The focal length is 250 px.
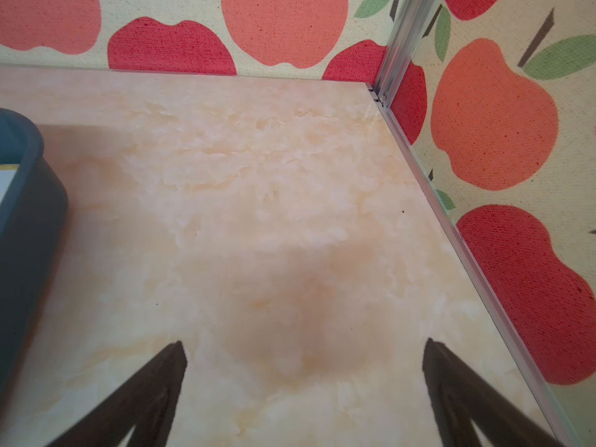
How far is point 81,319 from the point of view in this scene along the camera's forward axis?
188 mm

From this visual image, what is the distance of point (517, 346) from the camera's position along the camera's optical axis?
26.0cm

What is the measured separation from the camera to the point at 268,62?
41.7 cm

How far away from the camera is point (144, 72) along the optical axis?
36.3 centimetres

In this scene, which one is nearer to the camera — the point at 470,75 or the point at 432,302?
the point at 432,302

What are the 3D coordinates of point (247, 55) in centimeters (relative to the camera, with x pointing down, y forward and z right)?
(-25.5, 40.4, -8.1)

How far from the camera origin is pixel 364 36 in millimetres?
415

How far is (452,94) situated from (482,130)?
2.81 inches

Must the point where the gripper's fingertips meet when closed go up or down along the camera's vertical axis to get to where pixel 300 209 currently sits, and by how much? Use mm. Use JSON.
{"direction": "up", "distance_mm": 64}

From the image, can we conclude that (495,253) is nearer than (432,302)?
No

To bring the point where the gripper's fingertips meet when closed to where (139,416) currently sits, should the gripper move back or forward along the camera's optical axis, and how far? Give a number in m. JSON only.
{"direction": "back", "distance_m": 0.020}

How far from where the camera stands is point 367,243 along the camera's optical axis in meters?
0.273

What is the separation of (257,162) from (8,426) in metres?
0.266

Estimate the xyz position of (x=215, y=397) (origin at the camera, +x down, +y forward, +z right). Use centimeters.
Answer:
(11.4, 17.8, -5.8)

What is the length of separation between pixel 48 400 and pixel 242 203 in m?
0.190

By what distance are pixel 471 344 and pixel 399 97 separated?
394mm

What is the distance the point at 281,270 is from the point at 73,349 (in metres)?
0.159

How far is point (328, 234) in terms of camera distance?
0.875 ft

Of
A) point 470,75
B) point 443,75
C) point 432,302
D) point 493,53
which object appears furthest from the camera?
point 443,75

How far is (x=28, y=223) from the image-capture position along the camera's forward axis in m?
0.170

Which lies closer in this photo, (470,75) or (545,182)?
(545,182)

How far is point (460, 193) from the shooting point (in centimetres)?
35.9

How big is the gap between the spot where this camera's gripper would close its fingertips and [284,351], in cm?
11.5

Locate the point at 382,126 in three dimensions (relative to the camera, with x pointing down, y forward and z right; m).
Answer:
(-0.142, 0.389, 0.132)

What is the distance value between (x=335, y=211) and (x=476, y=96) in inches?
9.40

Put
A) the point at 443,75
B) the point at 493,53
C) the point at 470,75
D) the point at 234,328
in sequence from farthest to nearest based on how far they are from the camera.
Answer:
the point at 443,75 → the point at 470,75 → the point at 493,53 → the point at 234,328

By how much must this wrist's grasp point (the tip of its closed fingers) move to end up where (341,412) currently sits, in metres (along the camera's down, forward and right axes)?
(0.083, 0.093, 0.031)
